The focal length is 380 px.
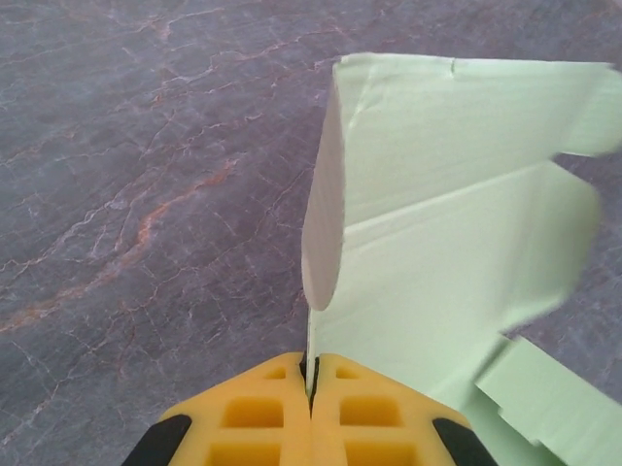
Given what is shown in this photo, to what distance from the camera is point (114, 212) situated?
246 millimetres

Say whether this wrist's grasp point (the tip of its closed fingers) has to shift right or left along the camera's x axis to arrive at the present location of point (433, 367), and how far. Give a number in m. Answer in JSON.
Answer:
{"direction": "right", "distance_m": 0.062}

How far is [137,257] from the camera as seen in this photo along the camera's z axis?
233 mm

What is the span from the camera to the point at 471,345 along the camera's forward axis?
0.205 metres

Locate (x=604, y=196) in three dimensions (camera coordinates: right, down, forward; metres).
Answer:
(0.261, -0.033, 0.330)

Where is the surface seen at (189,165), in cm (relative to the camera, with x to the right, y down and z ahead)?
(-8.4, -4.9, 27.3)

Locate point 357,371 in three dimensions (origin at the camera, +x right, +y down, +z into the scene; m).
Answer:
(0.011, 0.029, 0.081)

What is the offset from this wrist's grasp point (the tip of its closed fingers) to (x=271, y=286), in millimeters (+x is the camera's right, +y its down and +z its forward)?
(-23, -2, 145)

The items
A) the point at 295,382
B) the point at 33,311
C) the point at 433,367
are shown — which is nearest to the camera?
the point at 295,382

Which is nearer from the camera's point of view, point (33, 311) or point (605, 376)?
point (33, 311)

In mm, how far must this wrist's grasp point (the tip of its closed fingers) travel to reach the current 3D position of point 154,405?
142

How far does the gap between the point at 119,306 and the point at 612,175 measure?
419 mm

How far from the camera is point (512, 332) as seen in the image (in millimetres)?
245

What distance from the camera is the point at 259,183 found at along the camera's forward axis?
27.5 cm

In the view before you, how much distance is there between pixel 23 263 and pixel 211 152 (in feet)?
0.447

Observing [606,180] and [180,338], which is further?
[606,180]

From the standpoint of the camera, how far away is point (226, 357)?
214 millimetres

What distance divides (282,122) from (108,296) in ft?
0.592

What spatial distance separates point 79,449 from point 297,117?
10.21 inches

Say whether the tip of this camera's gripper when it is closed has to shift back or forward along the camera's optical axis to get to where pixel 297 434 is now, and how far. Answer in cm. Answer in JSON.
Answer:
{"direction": "back", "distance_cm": 3.5}

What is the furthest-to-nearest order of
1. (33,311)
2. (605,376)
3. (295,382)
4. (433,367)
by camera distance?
(605,376) > (33,311) > (433,367) > (295,382)

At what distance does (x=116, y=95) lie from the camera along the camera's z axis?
0.293 meters

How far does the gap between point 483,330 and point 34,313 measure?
0.807ft

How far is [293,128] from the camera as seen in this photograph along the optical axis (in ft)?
1.005

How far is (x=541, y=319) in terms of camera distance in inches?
10.22

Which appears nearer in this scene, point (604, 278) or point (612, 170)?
point (604, 278)

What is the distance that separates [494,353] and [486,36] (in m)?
0.371
